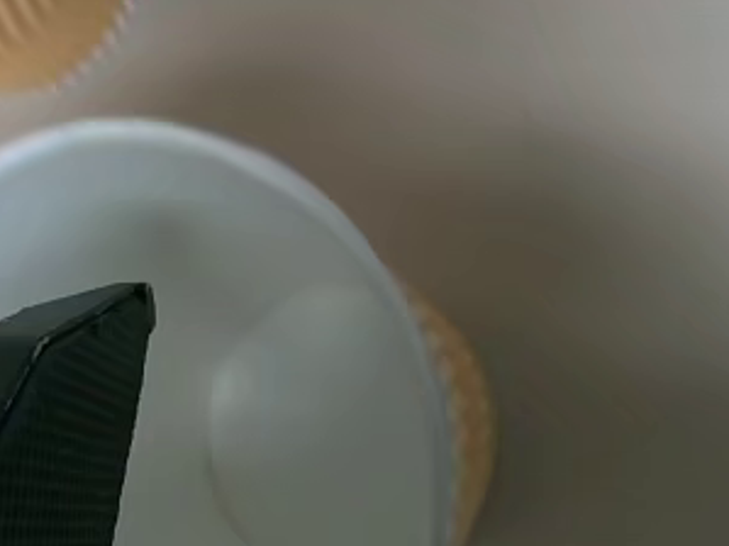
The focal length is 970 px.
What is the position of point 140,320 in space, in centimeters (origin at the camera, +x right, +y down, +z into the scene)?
(-2.3, 0.5, 10.1)

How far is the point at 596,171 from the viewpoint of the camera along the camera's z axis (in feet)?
0.55

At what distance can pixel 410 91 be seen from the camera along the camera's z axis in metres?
0.18

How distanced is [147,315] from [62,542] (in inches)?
1.17

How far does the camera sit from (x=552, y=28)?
173 millimetres

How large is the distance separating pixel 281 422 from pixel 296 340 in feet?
0.05

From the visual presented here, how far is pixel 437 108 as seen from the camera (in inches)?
7.01

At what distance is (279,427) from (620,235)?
0.225 ft

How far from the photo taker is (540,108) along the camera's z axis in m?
0.17

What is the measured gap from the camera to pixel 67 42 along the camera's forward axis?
194mm

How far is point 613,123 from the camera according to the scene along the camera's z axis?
6.61 inches

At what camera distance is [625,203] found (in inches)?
6.51

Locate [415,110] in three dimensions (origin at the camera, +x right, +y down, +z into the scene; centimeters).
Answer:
(1.0, -3.0, 17.9)

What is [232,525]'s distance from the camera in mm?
171

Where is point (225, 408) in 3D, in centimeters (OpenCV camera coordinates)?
(-2.5, 2.5, 17.6)
